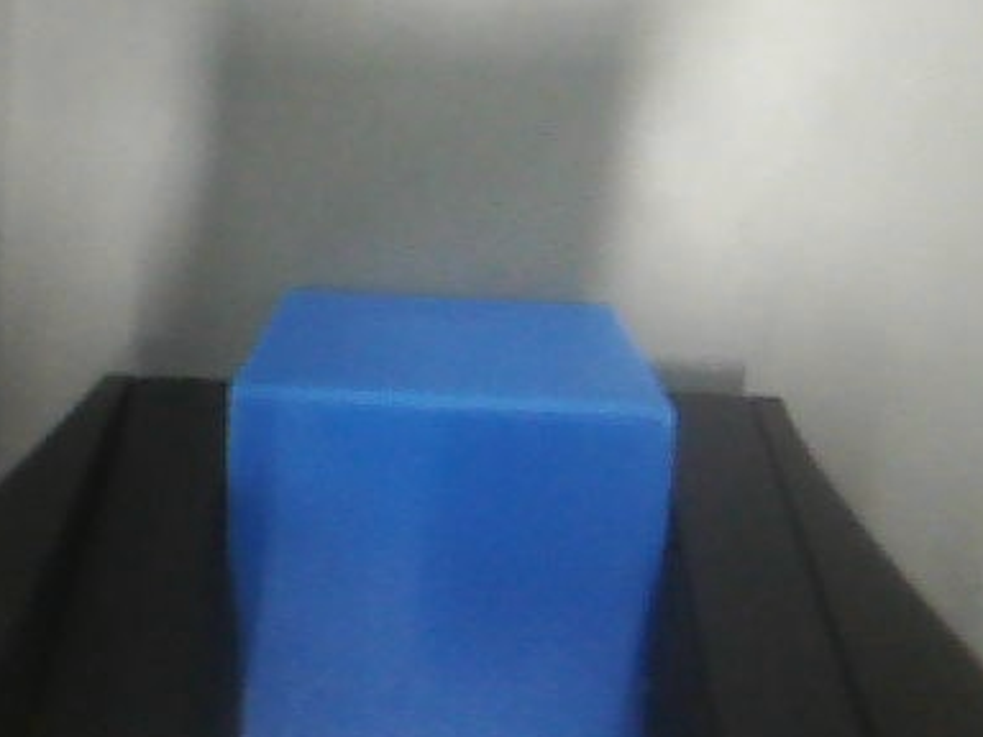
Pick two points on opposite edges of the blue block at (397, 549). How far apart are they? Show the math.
Real size: about 3.5 cm
Opposite edges: (231, 540), (658, 564)
Size in pixels = sqrt((658 - 231)^2 + (564 - 540)^2) = 428 px
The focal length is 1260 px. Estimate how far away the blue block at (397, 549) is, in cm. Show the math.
Distance = focal length * real size / size in pixels = 1260 * 3.5 / 428 = 10.3 cm
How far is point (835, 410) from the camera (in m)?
0.136
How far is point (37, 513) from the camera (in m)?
0.095
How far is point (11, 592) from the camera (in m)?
0.084
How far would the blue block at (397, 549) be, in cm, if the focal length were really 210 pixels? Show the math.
Distance = focal length * real size / size in pixels = 210 * 3.5 / 428 = 1.7 cm
